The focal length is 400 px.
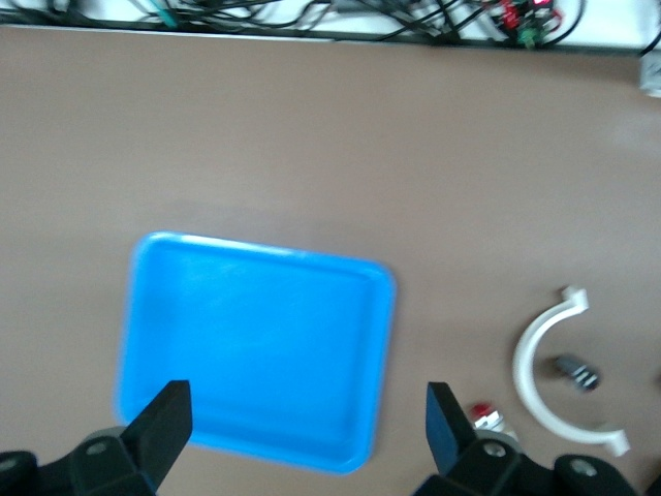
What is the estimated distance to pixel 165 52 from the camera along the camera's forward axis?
53.4cm

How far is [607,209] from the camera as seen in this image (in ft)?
1.58

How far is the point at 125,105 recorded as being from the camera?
0.54 m

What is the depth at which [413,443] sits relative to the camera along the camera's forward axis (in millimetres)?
503

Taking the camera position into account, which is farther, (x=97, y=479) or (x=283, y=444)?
(x=283, y=444)

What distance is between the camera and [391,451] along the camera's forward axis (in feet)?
1.66

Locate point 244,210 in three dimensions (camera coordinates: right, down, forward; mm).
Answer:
(-117, -55, 522)

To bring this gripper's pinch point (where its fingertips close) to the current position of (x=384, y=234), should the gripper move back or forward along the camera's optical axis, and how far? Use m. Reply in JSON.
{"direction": "forward", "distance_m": 0.342}

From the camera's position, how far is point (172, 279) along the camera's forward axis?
528 millimetres

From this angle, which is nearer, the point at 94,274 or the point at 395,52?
the point at 395,52

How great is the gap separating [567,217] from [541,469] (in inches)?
18.08

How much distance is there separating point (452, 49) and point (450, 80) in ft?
0.13

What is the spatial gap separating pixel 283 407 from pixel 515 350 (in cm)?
30.2

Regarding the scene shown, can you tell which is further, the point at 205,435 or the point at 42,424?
the point at 42,424

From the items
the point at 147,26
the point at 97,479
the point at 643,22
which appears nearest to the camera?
the point at 97,479

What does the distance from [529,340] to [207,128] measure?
0.48 metres

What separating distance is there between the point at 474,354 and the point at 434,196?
203mm

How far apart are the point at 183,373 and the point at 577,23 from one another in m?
0.66

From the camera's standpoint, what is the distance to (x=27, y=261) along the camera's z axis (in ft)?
1.80

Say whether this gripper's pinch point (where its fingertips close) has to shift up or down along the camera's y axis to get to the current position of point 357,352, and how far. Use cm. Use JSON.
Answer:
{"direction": "down", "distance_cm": 6.5}

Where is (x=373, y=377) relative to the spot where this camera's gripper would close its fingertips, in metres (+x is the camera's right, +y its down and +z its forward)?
(0.059, 0.092, 0.329)

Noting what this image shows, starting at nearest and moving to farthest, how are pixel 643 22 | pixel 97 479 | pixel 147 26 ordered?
pixel 97 479
pixel 643 22
pixel 147 26

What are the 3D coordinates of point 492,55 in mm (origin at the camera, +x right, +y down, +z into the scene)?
(198, -247, 497)

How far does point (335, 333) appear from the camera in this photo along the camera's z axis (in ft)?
1.67

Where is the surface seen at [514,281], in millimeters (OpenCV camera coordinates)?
(224, 36, 492)

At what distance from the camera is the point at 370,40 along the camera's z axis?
51.0 cm

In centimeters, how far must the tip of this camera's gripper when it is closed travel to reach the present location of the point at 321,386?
36.5
